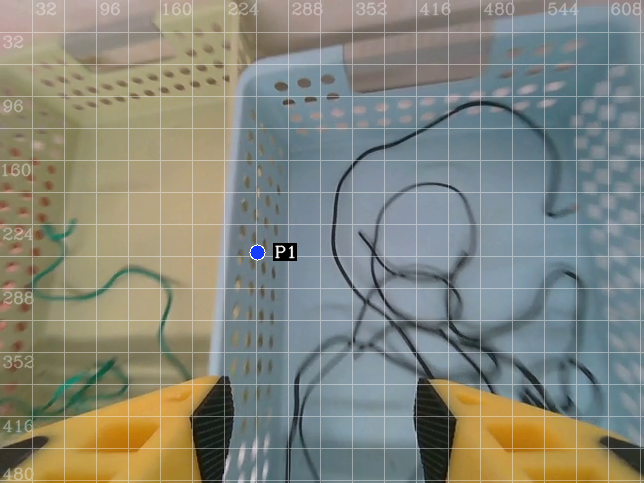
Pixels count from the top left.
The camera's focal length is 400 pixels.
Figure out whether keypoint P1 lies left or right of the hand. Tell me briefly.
With the gripper as reference, keypoint P1 sits to the left.

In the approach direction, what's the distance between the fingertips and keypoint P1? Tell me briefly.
Depth-wise, along the approach, keypoint P1 lies in front of the fingers by 14.7 centimeters.

